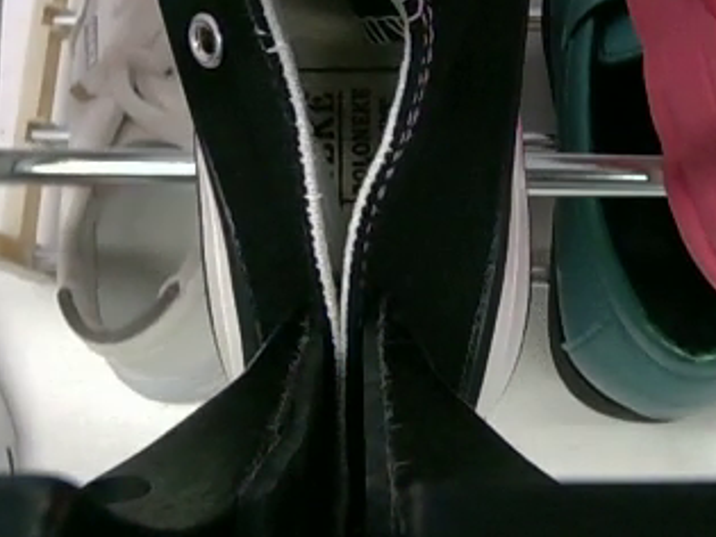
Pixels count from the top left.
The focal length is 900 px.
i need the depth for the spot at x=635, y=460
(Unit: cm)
about 37.5 cm
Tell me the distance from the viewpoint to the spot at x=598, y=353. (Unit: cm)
about 28.8 cm
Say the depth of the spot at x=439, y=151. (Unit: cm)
about 12.6 cm
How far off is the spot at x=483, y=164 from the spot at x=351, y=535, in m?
about 0.054 m
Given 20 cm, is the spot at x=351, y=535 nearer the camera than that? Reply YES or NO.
YES
